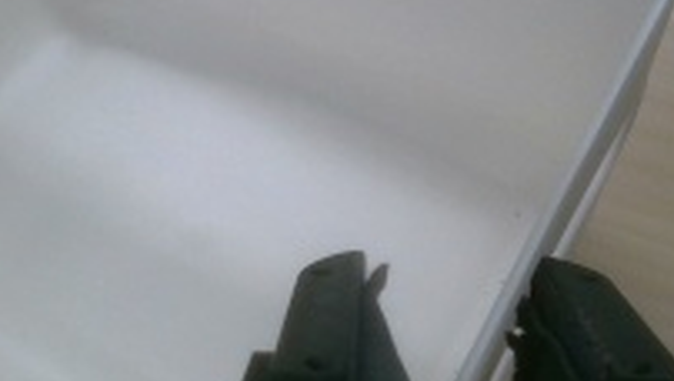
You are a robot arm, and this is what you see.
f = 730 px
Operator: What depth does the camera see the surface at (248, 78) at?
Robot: 29.9 centimetres
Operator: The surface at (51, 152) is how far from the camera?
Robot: 30.3 centimetres
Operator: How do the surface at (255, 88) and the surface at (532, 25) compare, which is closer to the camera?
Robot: the surface at (532, 25)
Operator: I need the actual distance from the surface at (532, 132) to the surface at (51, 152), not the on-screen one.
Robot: 19.0 centimetres
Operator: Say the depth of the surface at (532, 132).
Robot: 25.3 centimetres
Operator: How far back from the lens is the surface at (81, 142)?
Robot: 30.3 centimetres
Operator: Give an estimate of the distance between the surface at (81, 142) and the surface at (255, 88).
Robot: 7.4 centimetres
